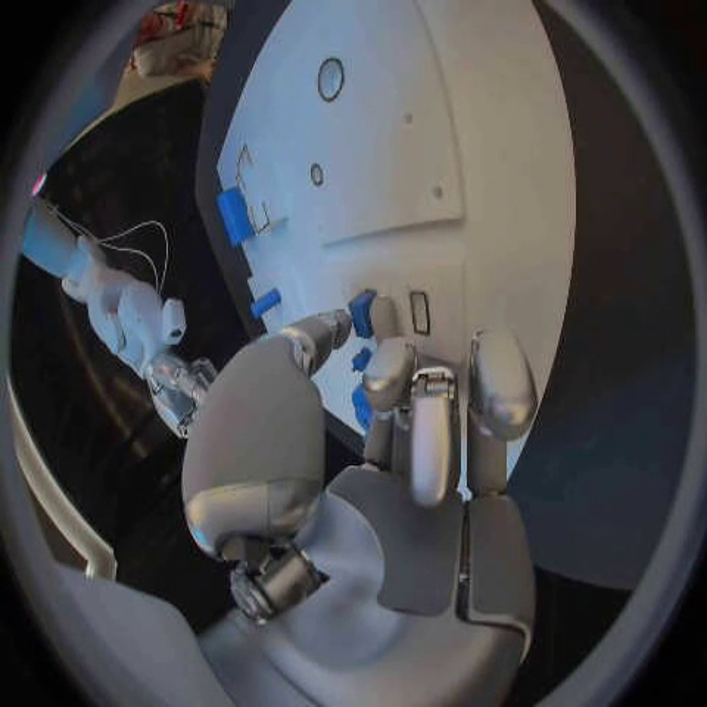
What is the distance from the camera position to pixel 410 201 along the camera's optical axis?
86mm

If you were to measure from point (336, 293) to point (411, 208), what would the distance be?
0.090 m

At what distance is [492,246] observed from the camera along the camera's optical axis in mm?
76

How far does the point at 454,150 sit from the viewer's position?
0.210ft

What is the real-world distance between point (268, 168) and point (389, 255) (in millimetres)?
134

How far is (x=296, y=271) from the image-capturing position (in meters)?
0.195

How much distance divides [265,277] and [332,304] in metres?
0.142

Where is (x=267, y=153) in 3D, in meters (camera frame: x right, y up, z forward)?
(-0.081, 0.144, 0.134)

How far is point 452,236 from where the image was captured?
87 millimetres

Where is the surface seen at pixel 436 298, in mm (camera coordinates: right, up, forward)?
(45, 25, 104)

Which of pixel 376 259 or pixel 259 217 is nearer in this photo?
pixel 376 259

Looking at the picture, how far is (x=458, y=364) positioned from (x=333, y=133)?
0.137 metres

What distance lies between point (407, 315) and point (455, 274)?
39 millimetres

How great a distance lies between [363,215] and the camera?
0.108 metres

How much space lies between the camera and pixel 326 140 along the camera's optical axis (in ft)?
0.314

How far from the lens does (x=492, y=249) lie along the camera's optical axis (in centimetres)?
7.7

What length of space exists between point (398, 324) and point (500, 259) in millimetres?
70

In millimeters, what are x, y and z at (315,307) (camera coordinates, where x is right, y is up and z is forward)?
(-41, 38, 198)

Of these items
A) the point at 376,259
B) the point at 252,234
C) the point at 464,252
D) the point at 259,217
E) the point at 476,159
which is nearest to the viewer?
the point at 476,159

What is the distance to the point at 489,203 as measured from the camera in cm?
6.8

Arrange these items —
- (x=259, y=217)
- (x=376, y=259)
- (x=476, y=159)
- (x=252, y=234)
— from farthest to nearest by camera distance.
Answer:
(x=252, y=234) → (x=259, y=217) → (x=376, y=259) → (x=476, y=159)

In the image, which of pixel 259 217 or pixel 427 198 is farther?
pixel 259 217

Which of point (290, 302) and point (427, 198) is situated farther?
point (290, 302)
